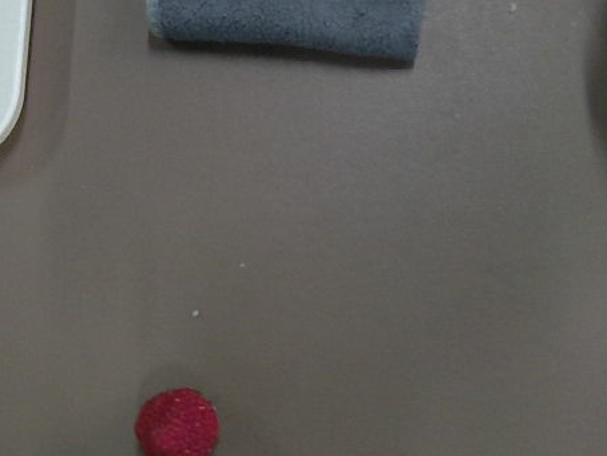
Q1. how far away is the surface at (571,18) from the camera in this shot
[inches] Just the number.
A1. 10.8

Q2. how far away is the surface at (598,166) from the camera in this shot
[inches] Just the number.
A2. 10.5

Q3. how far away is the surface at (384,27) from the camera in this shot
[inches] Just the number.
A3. 10.5

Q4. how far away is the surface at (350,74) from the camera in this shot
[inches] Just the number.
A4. 10.9

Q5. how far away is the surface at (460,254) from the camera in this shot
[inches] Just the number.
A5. 10.4

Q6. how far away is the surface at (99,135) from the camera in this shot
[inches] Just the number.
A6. 11.0

